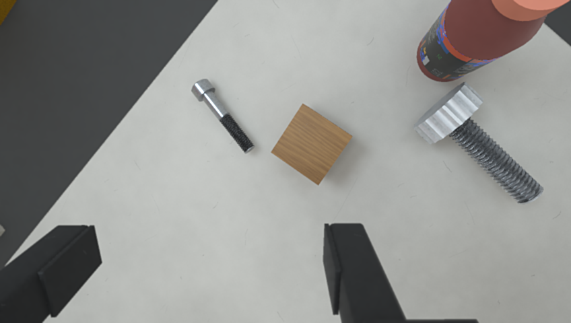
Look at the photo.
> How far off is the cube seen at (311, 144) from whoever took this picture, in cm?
roughly 24.8 centimeters
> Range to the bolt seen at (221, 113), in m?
roughly 0.291 meters
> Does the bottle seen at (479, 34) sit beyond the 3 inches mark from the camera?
yep
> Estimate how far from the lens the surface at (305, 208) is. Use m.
roughly 0.299 meters
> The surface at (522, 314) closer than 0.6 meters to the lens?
yep
